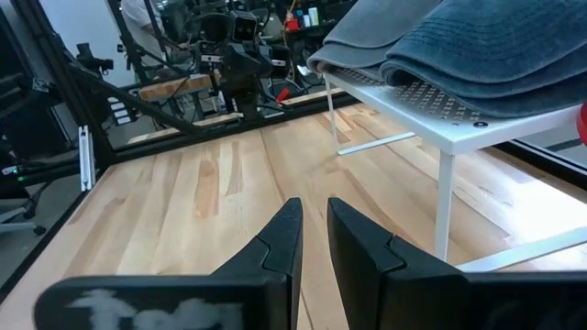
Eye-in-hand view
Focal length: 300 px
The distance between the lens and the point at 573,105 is 21.9 cm.
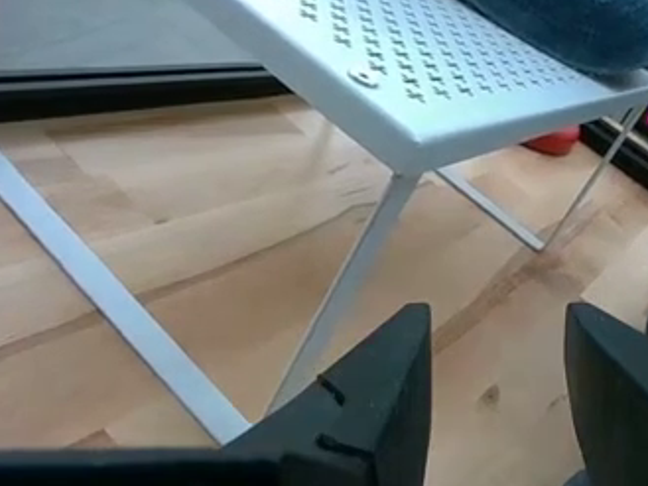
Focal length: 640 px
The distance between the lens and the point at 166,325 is 29.4 cm.
